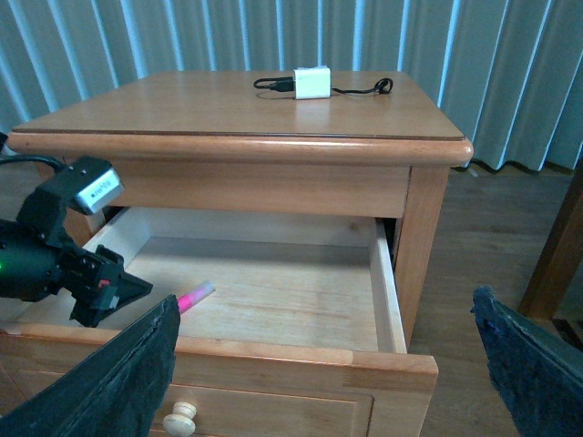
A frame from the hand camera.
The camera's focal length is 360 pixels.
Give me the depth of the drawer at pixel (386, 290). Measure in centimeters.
About 35.3 cm.

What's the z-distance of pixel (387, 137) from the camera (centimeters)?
About 34.8 cm.

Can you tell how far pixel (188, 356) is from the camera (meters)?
About 0.251 m.

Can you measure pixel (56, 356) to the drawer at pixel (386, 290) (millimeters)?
About 285 mm.

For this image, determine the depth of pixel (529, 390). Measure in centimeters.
About 7.9 cm.

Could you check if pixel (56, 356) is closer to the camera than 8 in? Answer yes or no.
No.

